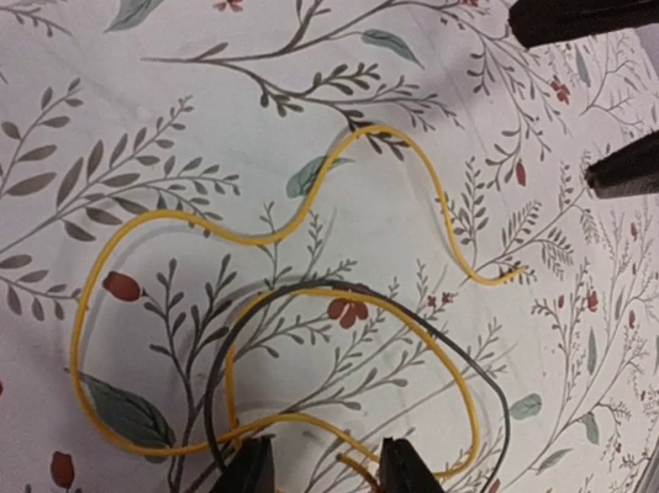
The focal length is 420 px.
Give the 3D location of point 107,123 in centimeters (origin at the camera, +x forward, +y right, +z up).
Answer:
(9.6, -5.7, 3.2)

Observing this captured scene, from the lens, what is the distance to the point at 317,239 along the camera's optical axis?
0.119m

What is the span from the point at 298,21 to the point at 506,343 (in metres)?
0.139

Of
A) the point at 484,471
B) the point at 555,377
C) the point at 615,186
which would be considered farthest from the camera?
the point at 555,377

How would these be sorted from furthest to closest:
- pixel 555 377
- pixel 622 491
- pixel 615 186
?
pixel 622 491, pixel 555 377, pixel 615 186

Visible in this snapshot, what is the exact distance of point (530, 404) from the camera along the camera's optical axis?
0.153 m

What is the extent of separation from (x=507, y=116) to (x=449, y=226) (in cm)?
6.9

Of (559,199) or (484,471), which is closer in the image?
(484,471)

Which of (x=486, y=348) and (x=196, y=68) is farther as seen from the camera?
(x=486, y=348)

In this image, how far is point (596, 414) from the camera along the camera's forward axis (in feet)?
0.585

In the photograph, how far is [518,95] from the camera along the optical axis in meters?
0.178

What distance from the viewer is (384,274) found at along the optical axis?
0.128 metres

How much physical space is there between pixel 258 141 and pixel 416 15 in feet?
0.312

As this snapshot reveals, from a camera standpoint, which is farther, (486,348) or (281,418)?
(486,348)

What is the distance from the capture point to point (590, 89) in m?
0.223

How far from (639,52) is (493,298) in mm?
366

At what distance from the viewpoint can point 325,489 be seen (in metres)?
0.109

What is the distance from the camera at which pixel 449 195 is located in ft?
0.476

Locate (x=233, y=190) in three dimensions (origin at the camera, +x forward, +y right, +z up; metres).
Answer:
(0.109, -0.025, 0.015)

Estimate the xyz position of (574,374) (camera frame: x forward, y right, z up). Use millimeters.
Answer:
(170, 116, -61)

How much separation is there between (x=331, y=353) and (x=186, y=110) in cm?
7.8

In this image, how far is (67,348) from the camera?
0.085m

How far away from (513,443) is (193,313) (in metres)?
0.133
